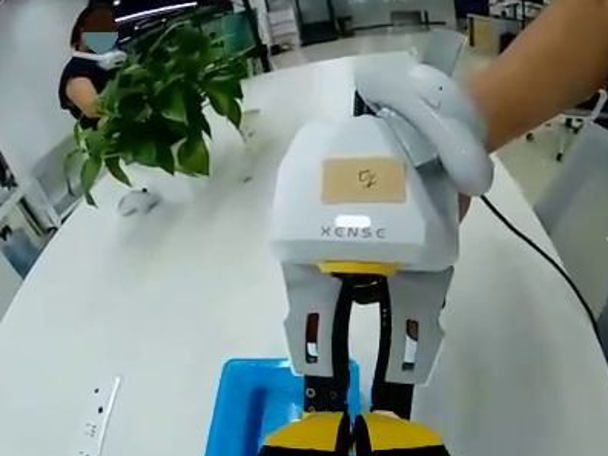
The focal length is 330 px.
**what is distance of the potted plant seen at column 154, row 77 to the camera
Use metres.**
Depth: 0.421 m.

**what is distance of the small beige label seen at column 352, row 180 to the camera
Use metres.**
Depth: 0.098 m.

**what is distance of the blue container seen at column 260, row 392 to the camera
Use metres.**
Depth: 0.297 m.

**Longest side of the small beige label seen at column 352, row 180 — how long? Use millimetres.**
It comes to about 25 mm.

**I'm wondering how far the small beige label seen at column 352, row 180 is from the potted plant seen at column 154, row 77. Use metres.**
It comes to 0.565 m.

